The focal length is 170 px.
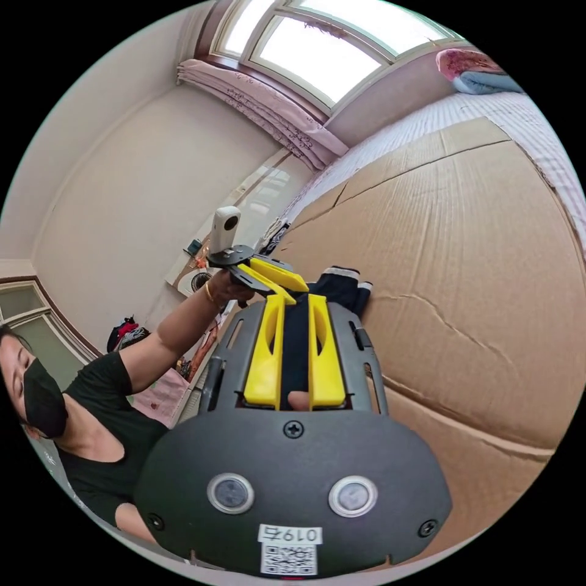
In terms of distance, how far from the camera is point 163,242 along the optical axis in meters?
1.763

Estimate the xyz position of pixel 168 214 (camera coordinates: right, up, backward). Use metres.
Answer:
(-1.662, 1.136, -1.744)

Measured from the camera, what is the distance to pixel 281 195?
7.209 ft

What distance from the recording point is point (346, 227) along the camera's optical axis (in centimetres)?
55.0

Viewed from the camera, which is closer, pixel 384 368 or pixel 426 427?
pixel 426 427

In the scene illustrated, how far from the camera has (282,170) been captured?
217.8cm

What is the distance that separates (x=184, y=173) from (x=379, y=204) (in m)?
2.672

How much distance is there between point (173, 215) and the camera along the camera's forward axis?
1.776 m

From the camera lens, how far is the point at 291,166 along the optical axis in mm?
2215

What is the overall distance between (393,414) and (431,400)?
4.8 centimetres

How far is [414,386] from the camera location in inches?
6.16

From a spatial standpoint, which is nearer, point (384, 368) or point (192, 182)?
point (384, 368)

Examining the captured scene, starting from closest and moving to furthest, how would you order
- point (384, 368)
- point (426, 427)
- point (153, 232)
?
point (426, 427)
point (384, 368)
point (153, 232)

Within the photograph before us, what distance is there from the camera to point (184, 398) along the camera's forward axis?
1.422 m

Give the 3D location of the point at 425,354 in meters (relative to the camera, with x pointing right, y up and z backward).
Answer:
(0.161, -0.065, -0.167)

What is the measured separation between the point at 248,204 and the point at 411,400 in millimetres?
2483

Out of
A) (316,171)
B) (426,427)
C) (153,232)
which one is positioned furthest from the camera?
(316,171)

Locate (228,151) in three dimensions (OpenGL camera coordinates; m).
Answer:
(-0.988, 2.248, -1.911)

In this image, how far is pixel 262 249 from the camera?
4.895 ft

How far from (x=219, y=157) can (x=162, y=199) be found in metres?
1.036

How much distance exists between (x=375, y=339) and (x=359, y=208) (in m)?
0.519

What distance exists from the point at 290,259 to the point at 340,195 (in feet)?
1.522
